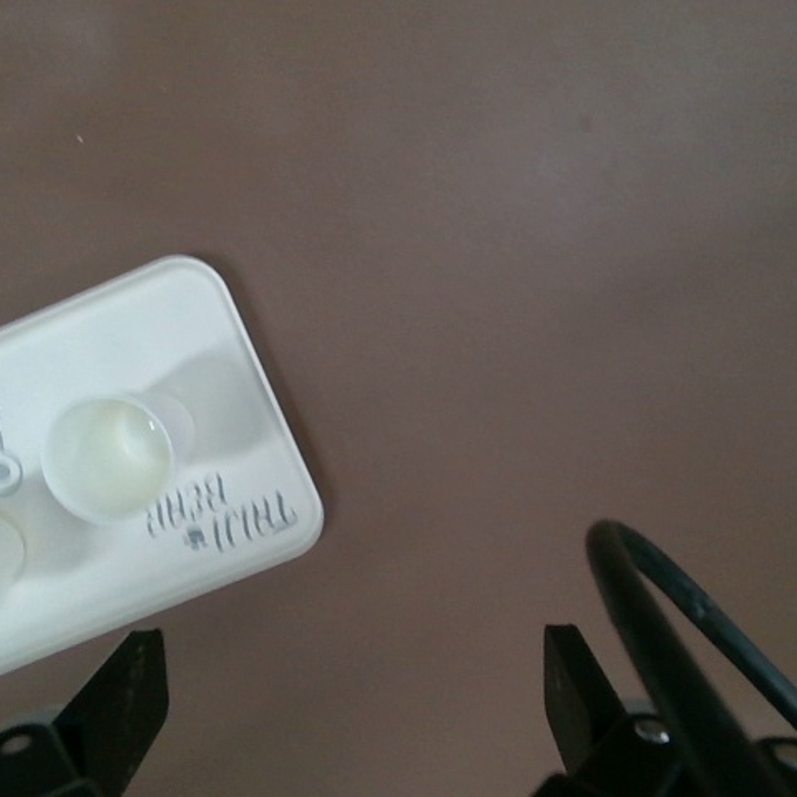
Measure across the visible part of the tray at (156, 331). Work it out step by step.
Actual size: about 22.6 cm
Opposite edges: (8, 326), (134, 620)
Apparent size = sqrt((134 - 8)^2 + (620 - 326)^2) = 320 px
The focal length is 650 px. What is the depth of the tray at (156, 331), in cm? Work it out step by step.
Depth = focal length * actual size / apparent size = 650 * 22.6 / 320 = 45.9 cm
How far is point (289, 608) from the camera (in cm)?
47.0
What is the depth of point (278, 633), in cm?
47.3
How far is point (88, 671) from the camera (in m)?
0.476
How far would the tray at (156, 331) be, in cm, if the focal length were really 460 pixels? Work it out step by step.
Depth = focal length * actual size / apparent size = 460 * 22.6 / 320 = 32.5 cm
